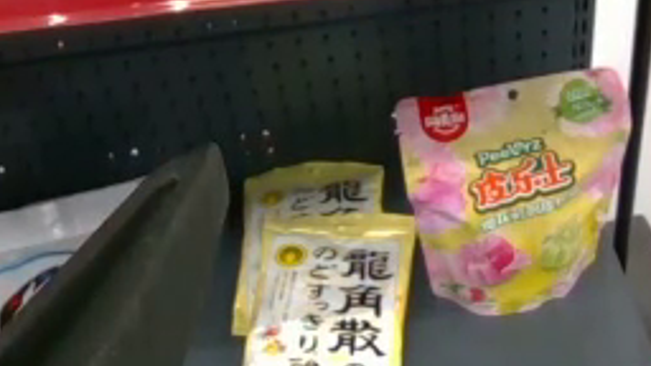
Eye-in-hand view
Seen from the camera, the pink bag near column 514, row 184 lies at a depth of 64 cm.
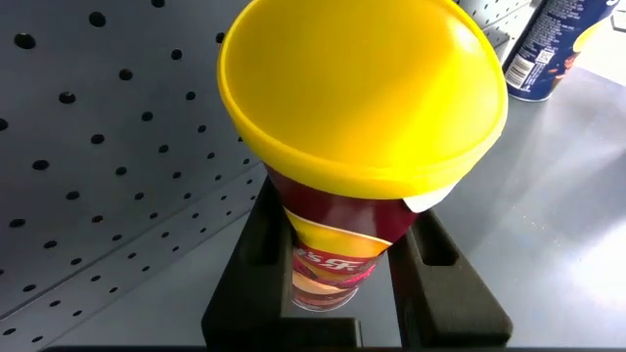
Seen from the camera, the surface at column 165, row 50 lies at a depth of 15 cm.
